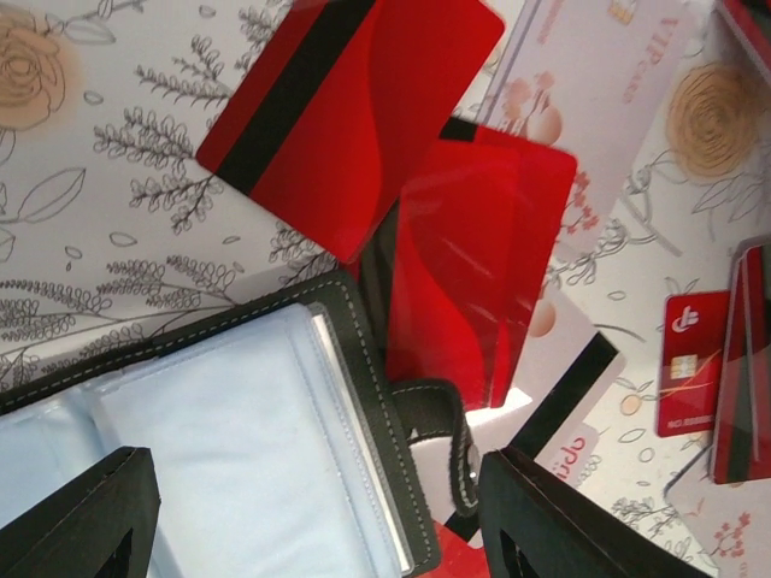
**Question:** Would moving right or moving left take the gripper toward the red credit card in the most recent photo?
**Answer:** Right.

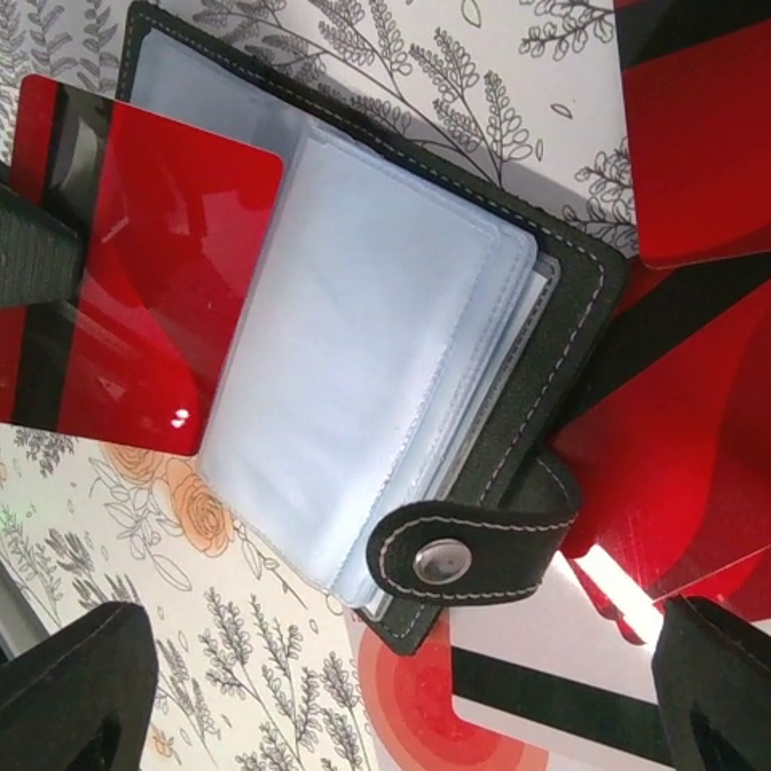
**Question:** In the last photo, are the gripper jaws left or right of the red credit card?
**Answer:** Right.

